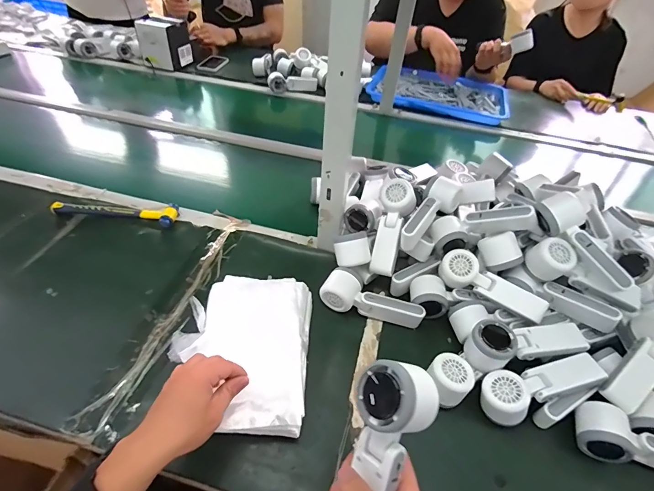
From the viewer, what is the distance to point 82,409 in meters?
0.472

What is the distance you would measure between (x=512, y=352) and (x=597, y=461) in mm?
172

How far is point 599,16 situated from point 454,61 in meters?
0.671

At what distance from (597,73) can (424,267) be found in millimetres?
1513

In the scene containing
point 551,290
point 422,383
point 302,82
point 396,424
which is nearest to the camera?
point 396,424

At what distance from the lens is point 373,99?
122.8 cm

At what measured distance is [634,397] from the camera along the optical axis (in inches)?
18.64

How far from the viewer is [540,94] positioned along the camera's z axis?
4.612 feet

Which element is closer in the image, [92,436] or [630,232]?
[92,436]

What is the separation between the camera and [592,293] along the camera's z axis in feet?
1.795

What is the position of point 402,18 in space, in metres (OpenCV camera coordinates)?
(0.209, -0.631, 1.000)

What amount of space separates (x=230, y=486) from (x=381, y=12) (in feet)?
5.300

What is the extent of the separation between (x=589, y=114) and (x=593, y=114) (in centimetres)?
1.2

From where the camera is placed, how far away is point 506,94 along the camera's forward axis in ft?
4.133

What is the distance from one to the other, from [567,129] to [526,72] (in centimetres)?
39.4

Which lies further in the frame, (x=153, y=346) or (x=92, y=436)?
(x=153, y=346)

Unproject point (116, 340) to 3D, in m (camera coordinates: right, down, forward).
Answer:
(-0.323, 0.146, 0.553)

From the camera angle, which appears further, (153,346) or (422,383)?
(153,346)

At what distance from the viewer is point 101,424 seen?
461 mm

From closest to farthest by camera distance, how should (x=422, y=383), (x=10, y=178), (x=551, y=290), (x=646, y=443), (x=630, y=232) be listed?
1. (x=422, y=383)
2. (x=646, y=443)
3. (x=551, y=290)
4. (x=630, y=232)
5. (x=10, y=178)

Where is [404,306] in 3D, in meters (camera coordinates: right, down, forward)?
(0.123, 0.096, 0.573)

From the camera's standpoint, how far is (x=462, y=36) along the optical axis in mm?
1456

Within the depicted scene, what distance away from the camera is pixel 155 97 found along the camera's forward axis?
149.9cm
